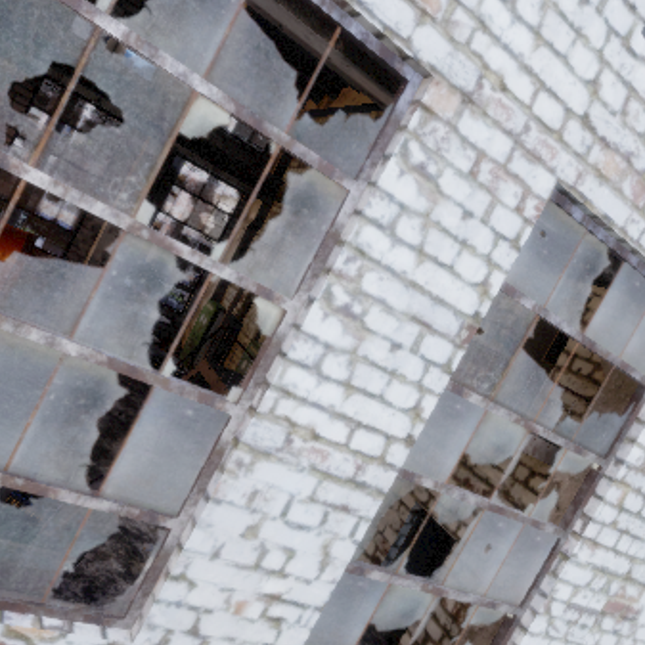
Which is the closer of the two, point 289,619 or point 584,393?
point 289,619

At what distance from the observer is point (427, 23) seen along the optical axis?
4632 mm

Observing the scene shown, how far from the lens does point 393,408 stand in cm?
544

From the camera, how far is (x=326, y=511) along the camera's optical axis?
5.44 meters

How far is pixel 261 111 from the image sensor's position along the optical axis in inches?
885

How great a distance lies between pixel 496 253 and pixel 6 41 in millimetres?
18248

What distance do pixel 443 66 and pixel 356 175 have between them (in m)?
1.05

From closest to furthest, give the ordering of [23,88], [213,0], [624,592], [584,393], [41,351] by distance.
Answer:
[624,592] < [584,393] < [41,351] < [213,0] < [23,88]

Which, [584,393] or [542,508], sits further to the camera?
[584,393]

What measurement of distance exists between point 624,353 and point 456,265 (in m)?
4.01

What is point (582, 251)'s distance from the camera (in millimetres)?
7145

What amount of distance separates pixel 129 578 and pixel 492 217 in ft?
21.9

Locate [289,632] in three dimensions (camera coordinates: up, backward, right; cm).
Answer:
(-289, -563, -30)

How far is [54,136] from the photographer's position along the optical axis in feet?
68.9

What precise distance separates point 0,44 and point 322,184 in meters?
10.0

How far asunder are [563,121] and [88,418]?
424 inches

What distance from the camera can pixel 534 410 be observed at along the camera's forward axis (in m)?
9.28

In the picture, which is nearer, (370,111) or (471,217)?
(471,217)

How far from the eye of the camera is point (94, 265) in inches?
819

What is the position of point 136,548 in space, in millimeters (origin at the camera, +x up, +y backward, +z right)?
(-3371, -9088, -2754)

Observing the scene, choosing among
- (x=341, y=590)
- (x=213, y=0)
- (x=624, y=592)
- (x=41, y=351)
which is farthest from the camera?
(x=213, y=0)

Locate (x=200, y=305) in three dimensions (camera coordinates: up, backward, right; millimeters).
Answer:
(618, -23333, -4616)

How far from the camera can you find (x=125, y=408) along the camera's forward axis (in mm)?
14597
